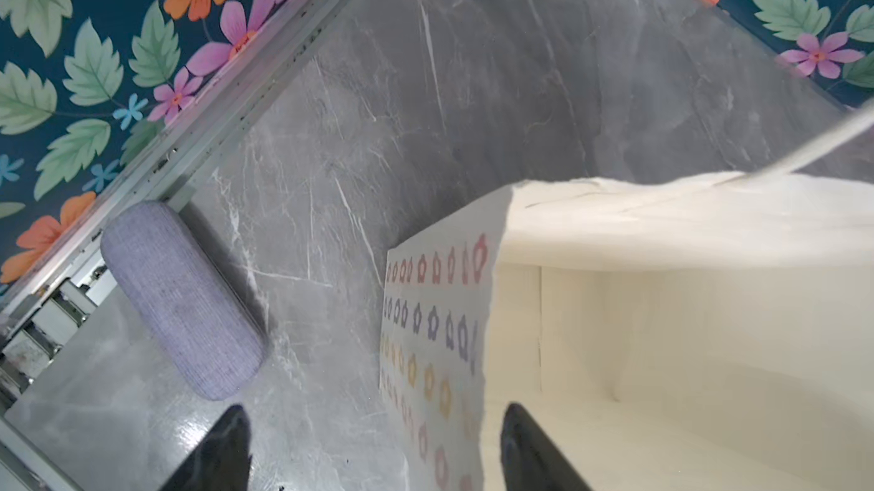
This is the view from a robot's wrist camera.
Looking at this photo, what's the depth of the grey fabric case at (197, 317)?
31.0 centimetres

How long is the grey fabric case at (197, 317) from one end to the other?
15.4 centimetres

